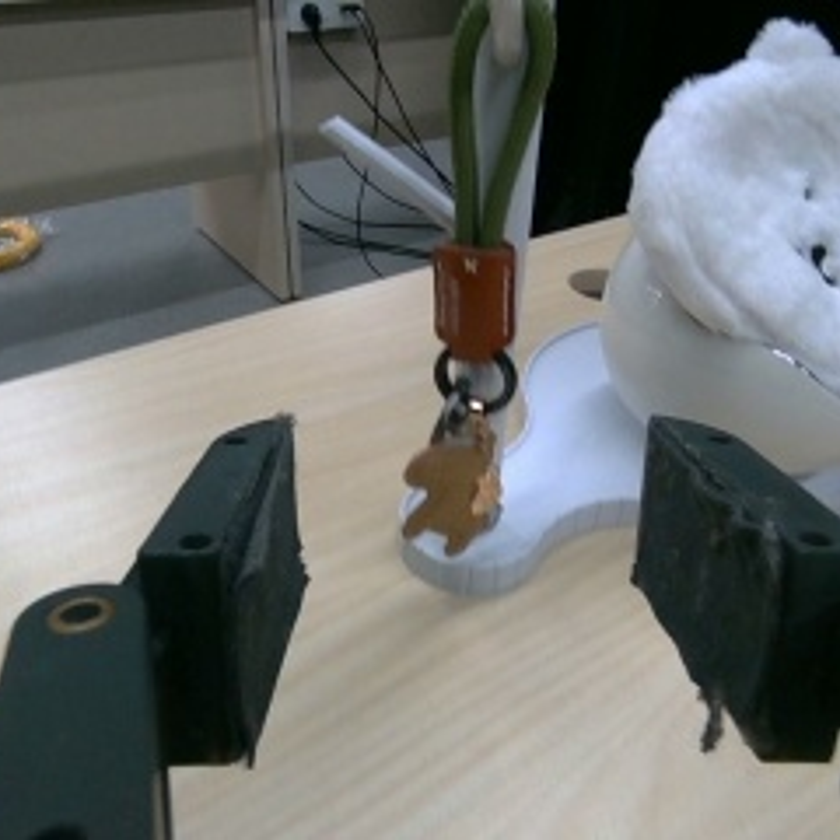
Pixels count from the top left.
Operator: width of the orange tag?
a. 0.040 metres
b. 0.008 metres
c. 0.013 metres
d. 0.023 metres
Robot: d.
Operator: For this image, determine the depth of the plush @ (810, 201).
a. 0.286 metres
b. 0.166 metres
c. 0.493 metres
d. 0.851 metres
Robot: a.
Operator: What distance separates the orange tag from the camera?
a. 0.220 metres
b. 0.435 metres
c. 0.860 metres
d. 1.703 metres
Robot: a.
